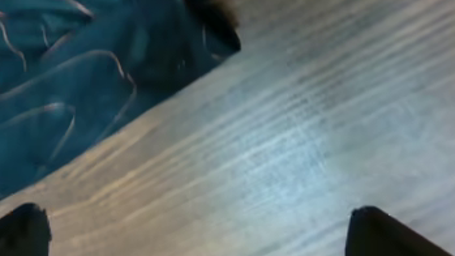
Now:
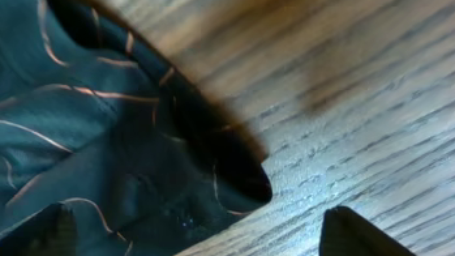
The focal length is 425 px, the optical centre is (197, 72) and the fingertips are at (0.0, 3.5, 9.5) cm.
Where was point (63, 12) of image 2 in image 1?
out of view
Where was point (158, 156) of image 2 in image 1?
[164, 18]
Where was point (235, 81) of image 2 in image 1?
out of view
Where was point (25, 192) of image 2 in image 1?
[57, 47]
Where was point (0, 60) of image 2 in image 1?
out of view
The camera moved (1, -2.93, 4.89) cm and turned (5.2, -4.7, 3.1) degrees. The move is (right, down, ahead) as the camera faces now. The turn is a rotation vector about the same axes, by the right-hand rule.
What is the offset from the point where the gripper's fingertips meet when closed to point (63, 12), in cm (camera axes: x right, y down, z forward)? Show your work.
Same point in image 1: out of view, so can't triangulate
Depth ≈ 11.1 cm
Right of the camera = (x − centre x) × depth ÷ focal length = (63 − 197) × 11.1 ÷ 425 = -3.5 cm
Down from the camera = (y − centre y) × depth ÷ focal length = (12 − 72) × 11.1 ÷ 425 = -1.6 cm
Offset = (right, down, depth) − fingertips = (-3.5, -1.6, 11.1) − (0.0, 3.5, 9.5) = (-3.5, -5.1, 1.6) cm
Between the fingers? no
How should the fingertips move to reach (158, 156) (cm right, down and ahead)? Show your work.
Same point in image 1: (164, 18)
Lens distortion: small
With the camera's turn undone = (164, 18) rotated by (-5.2, 4.7, -3.1) degrees = (197, 58)
Shift in y = 58 − 156 = -98 px
Pixels from centre = 58 − 72 = -14 px
Depth = (focal length × move down − pixels from centre × move ahead) ÷ shift = (425 × (-2.93) − (-14) × 4.89) ÷ (-98) = (-1245.25 − (-68.46)) ÷ (-98) = -1176.79 ÷ (-98) = 12.0 cm
Right of the camera = (x − centre x) × depth ÷ focal length = (158 − 197) × 12.0 ÷ 425 = -1.1 cm
Down from the camera = (y − centre y) × depth ÷ focal length = (156 − 72) × 12.0 ÷ 425 = 2.4 cm
Offset = (right, down, depth) − fingertips = (-1.1, 2.4, 12.0) − (0.0, 3.5, 9.5) = (-1.1, -1.1, 2.5) cm
Between the fingers? no
